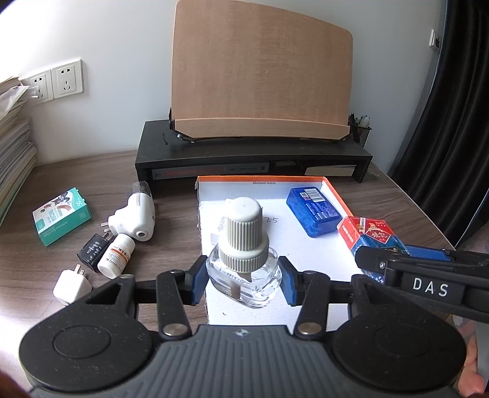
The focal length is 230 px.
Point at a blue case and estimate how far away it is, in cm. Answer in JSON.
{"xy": [313, 211], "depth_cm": 34.6}
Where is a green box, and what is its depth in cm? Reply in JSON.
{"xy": [61, 215], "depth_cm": 27.8}
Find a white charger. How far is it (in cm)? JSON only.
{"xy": [72, 286], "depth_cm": 20.4}
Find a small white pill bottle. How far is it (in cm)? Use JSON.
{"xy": [118, 255], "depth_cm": 24.9}
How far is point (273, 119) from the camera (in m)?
0.410
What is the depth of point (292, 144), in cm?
42.8
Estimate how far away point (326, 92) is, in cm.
42.6
